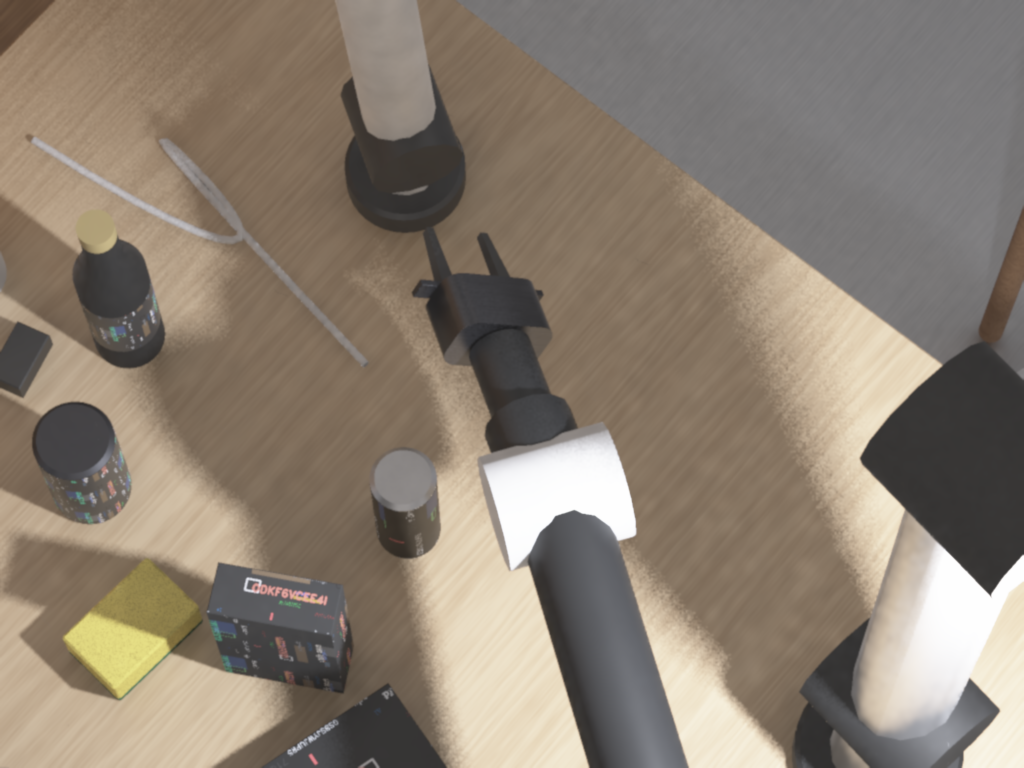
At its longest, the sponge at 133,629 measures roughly 0.1 m.
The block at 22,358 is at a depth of 2.7 m.
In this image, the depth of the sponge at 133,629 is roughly 2.6 m.
